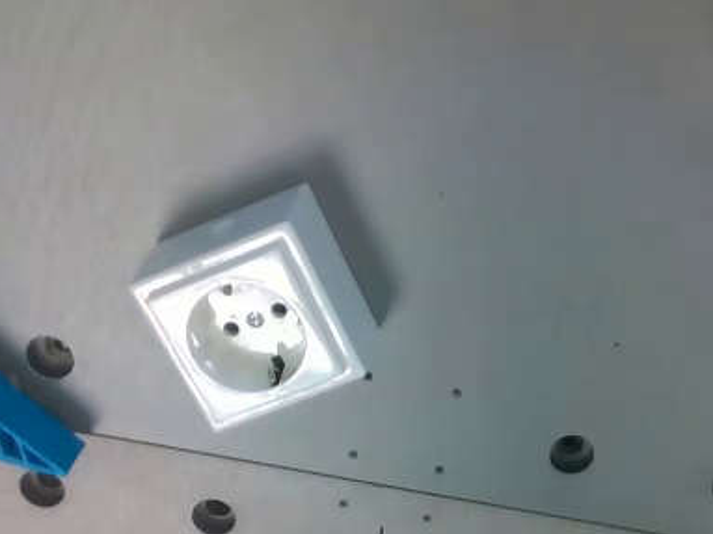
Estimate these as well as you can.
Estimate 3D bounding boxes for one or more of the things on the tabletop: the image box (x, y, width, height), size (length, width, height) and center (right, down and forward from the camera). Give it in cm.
1. white power socket: [132, 184, 244, 246]; [6.2, 6.2, 5.1]; [-3.2, 1.2, 41.6] cm

